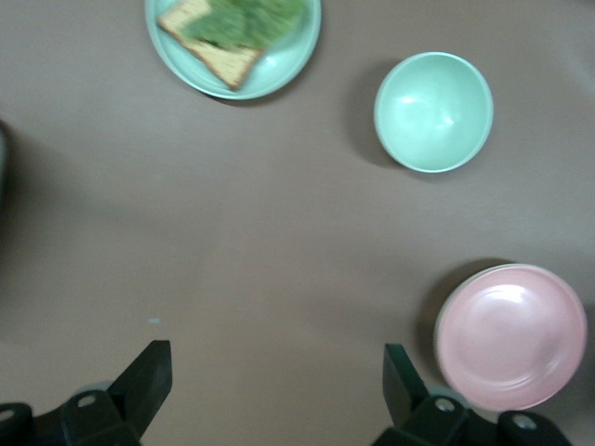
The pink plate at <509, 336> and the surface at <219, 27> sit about 21 inches from each other.
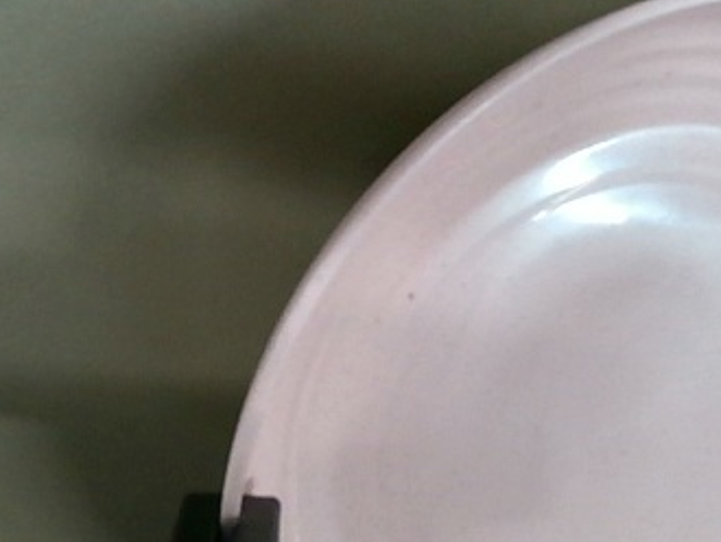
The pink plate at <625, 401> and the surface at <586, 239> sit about 2 inches from each other.
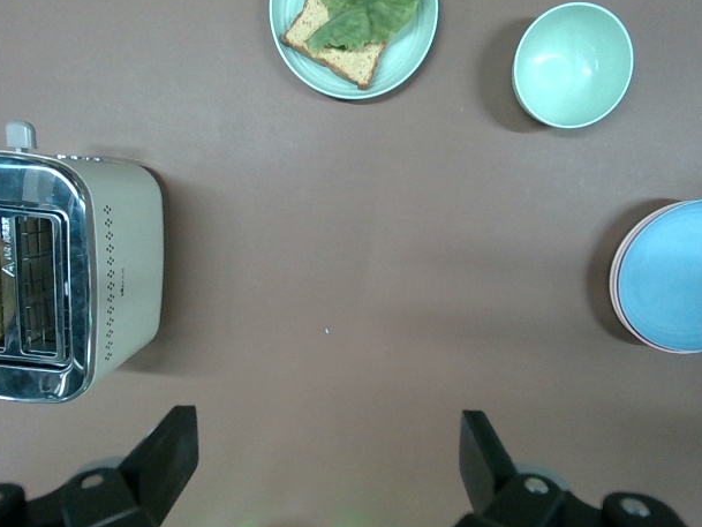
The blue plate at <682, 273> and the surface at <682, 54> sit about 11 inches from each other.
